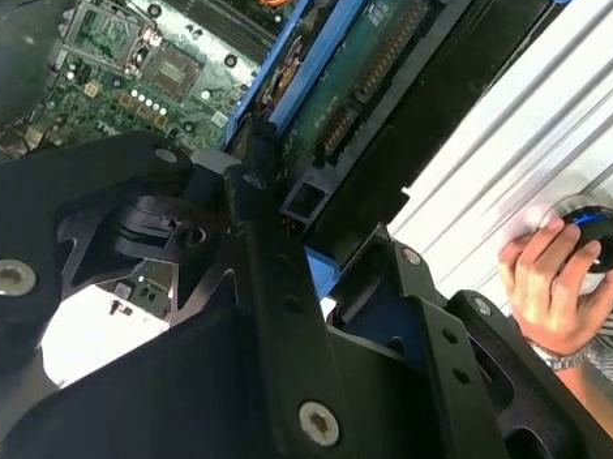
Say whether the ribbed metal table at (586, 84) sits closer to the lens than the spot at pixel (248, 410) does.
no
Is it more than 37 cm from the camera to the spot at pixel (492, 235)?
yes
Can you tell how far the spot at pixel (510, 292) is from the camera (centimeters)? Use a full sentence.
The spot at pixel (510, 292) has a depth from the camera of 56.2 cm.
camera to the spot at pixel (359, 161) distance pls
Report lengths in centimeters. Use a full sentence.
The camera sees the spot at pixel (359, 161) at a depth of 12.1 cm.
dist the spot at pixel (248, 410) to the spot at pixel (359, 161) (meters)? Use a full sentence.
Going straight from the spot at pixel (248, 410) to the spot at pixel (359, 161) covers 0.068 m.
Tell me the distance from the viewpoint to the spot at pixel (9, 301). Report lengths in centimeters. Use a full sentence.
The camera sees the spot at pixel (9, 301) at a depth of 6.4 cm.
